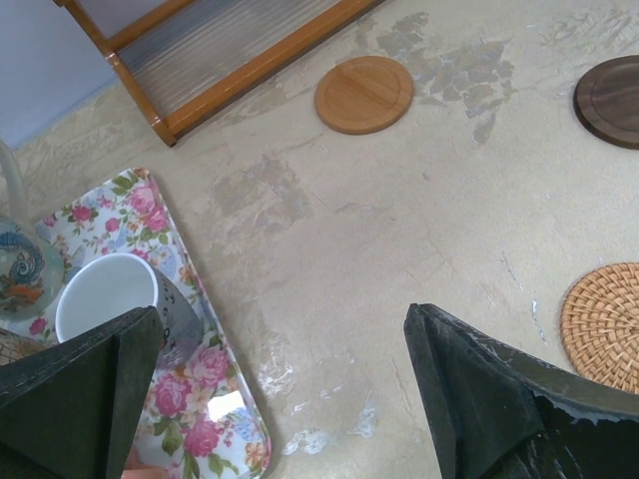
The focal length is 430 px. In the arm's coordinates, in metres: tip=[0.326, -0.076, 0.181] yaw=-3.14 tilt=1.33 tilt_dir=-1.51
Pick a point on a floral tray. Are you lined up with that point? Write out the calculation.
Floral tray: pixel (202, 434)
Where the gripper would land if lowered vertically: (354, 393)
Error right in the image ≈ -0.107 m
Error up in the image ≈ -0.024 m
Image right, in the arm's axes = (cos(yaw), sin(yaw)) = (cos(-3.14), sin(-3.14)) = (-1.000, -0.002)
Image up, in the arm's axes = (-sin(yaw), cos(yaw)) = (0.002, -1.000)
Move = error right · image right + error up · image up = -0.107 · (-1.000, -0.002) + (-0.024) · (0.002, -1.000) = (0.107, 0.024) m
Goal = tip + move = (0.326, -0.076) + (0.107, 0.024) = (0.433, -0.052) m
Length of the move = √(0.107² + 0.024²) = 0.110 m
Lined up (within 0.02 m)? 0.110 ≥ 0.02, so no
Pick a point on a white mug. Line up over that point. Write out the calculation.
White mug: pixel (116, 284)
Where the gripper would land if lowered vertically: (354, 393)
Error right in the image ≈ -0.145 m
Error up in the image ≈ 0.063 m
Image right, in the arm's axes = (cos(yaw), sin(yaw)) = (cos(-3.14), sin(-3.14)) = (-1.000, -0.002)
Image up, in the arm's axes = (-sin(yaw), cos(yaw)) = (0.002, -1.000)
Move = error right · image right + error up · image up = -0.145 · (-1.000, -0.002) + 0.063 · (0.002, -1.000) = (0.145, -0.063) m
Goal = tip + move = (0.326, -0.076) + (0.145, -0.063) = (0.471, -0.139) m
Length of the move = √(0.145² + (-0.063)²) = 0.158 m
Lined up before moving (within 0.02 m)? 0.158 ≥ 0.02, so no
